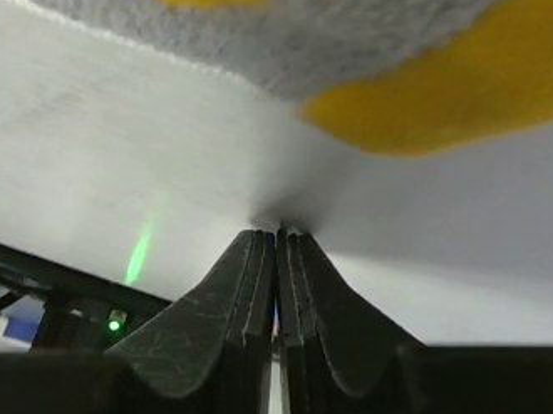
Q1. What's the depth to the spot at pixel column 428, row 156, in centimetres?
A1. About 9.5 centimetres.

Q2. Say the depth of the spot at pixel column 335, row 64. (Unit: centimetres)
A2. About 7.7 centimetres.

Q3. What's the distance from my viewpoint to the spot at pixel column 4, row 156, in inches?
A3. About 6.0 inches.

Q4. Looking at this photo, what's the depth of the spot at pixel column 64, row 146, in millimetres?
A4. About 133 millimetres.

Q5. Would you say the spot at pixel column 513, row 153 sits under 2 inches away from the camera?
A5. No.

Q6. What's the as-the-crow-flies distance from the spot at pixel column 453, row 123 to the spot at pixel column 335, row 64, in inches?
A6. About 0.7 inches.

